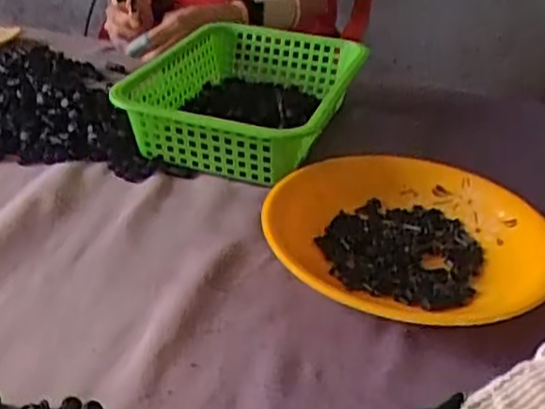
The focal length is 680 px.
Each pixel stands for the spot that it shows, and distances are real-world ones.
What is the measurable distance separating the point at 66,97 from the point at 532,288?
51.9 cm

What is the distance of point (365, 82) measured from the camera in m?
0.811

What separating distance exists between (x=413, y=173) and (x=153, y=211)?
0.261 meters

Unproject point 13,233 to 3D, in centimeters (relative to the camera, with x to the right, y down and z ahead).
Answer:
(-22.3, 2.5, 58.3)

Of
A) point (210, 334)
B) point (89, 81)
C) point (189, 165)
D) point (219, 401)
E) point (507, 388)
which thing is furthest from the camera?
point (89, 81)

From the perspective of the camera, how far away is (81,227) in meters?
0.617

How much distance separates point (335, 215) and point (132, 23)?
461 mm

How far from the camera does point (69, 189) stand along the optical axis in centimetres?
65.1

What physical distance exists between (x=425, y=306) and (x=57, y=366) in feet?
0.930

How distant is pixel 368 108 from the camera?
87.1 cm

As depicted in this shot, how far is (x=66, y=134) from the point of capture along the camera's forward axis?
2.379 ft

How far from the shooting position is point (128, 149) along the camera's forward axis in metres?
0.725

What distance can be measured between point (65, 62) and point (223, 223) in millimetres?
424

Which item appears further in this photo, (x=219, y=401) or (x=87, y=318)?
(x=87, y=318)

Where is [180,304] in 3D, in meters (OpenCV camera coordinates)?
(-0.071, 0.077, 0.528)

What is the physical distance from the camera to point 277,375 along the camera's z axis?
484 mm

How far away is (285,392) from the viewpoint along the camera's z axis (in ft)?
1.534

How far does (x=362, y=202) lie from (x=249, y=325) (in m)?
0.201

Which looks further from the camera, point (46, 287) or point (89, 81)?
point (89, 81)

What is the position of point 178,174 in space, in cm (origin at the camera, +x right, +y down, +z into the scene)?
(-9.7, -3.1, 69.8)

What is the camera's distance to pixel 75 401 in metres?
0.439

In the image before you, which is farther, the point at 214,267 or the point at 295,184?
the point at 295,184

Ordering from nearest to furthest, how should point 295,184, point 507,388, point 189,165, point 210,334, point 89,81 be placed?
point 507,388 < point 210,334 < point 295,184 < point 189,165 < point 89,81
